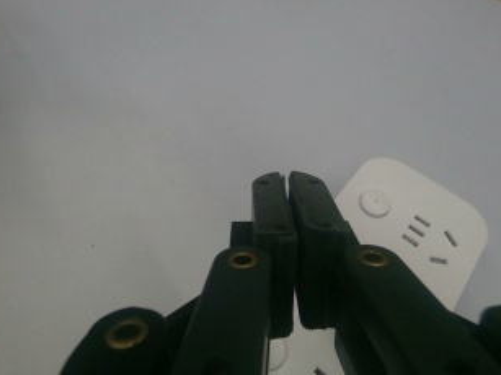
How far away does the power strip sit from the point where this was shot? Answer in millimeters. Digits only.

168

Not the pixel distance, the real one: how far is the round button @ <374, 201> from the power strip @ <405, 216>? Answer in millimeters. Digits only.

16

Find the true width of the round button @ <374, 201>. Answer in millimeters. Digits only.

14

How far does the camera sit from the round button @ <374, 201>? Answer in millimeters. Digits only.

170

